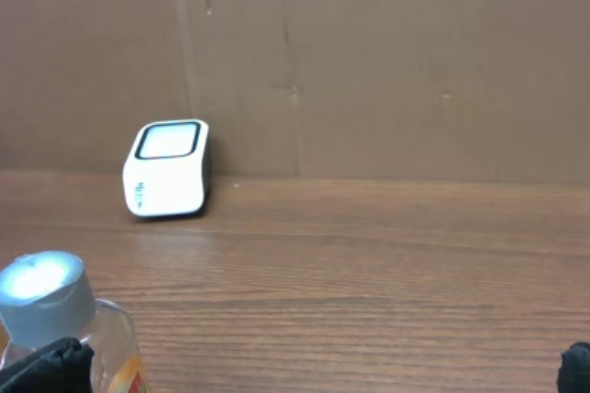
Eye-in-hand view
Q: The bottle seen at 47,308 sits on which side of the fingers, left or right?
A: left
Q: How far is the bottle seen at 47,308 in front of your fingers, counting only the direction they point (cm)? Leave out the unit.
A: 6.2
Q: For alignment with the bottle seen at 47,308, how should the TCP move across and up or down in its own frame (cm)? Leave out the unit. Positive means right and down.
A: -10.3, 3.6
